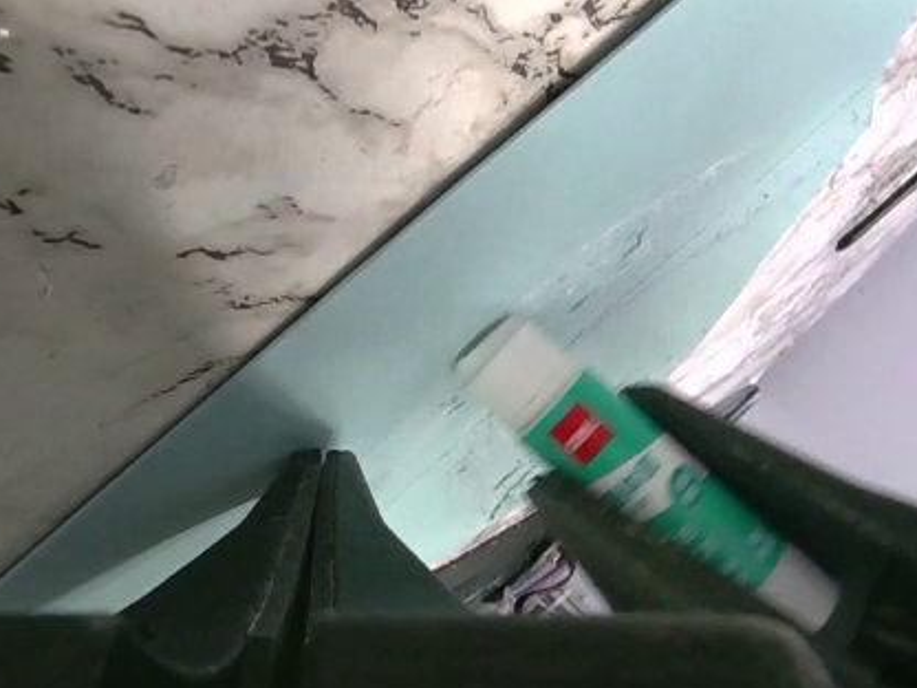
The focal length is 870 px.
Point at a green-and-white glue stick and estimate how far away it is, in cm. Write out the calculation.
Location: (585, 431)
Endpoints: (475, 342), (826, 620)
Span in the image = sqrt((826 - 475)^2 + (620 - 342)^2) = 448 px
Actual span: about 7.8 cm
Distance from the camera = focal length * actual span / span in the image = 870 * 7.8 / 448 = 15.1 cm
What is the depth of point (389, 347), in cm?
13.7
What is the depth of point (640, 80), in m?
0.126
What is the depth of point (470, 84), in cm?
9.8
